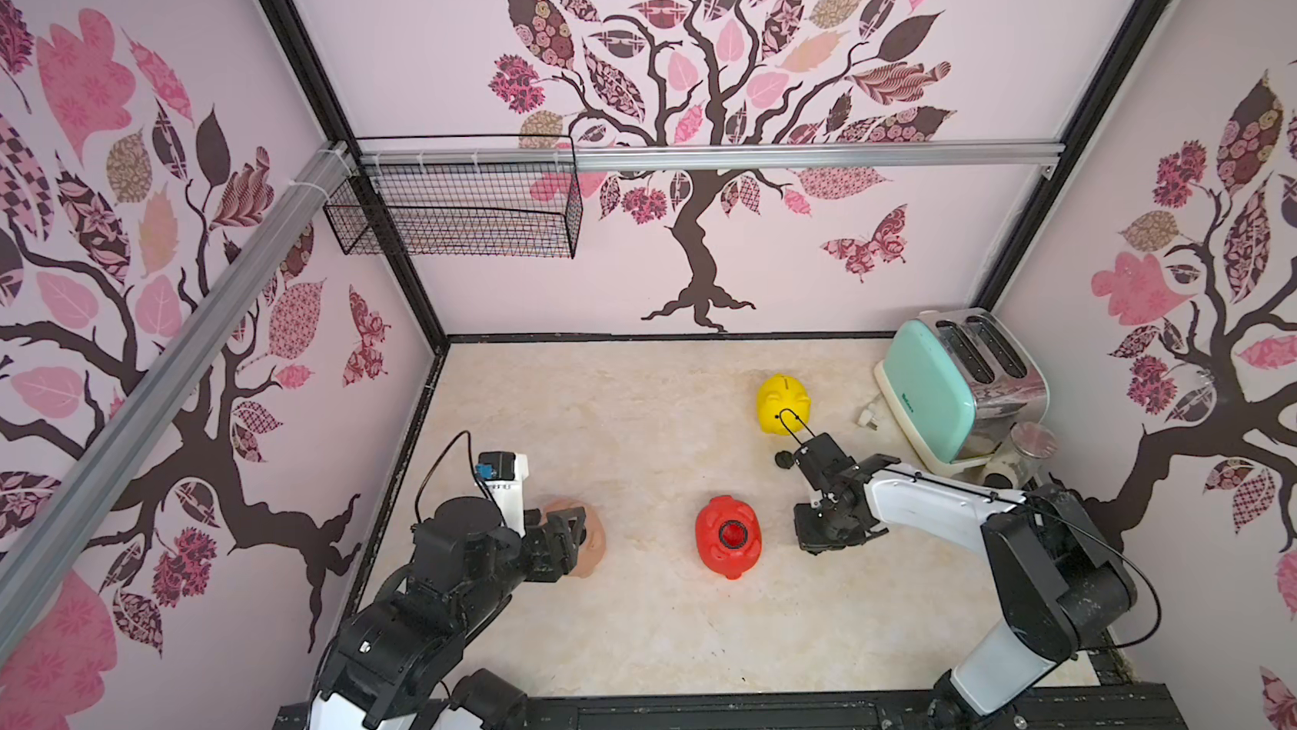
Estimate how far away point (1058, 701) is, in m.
0.787
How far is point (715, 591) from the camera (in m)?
0.881
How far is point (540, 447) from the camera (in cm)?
106.3
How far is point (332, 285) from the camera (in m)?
0.874
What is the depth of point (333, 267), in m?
0.844
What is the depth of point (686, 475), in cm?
102.2
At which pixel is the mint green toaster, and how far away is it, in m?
(959, 386), 0.916 m
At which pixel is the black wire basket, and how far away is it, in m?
(436, 198), 0.965 m
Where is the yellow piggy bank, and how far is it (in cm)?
(783, 403), 101.7 cm
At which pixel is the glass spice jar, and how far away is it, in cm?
(1019, 456), 88.4 cm
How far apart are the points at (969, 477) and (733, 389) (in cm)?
46.6
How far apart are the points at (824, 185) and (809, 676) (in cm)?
82.3
